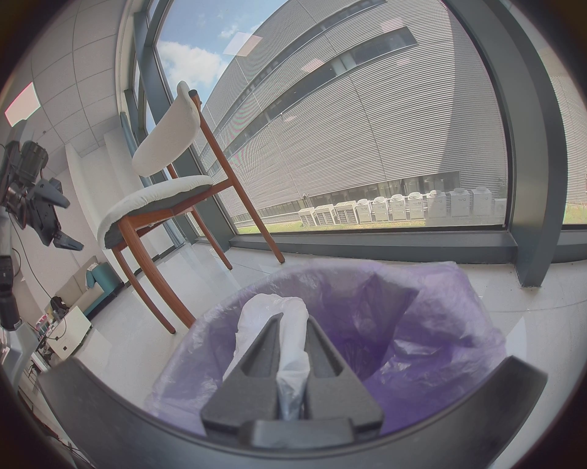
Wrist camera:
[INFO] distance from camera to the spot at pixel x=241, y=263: 81.9 cm
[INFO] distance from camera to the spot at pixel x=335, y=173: 48.4 cm
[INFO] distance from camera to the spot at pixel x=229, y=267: 78.3 cm
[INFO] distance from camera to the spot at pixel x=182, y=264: 128.5 cm
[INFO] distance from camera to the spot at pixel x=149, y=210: 27.5 cm
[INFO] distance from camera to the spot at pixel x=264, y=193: 74.9 cm
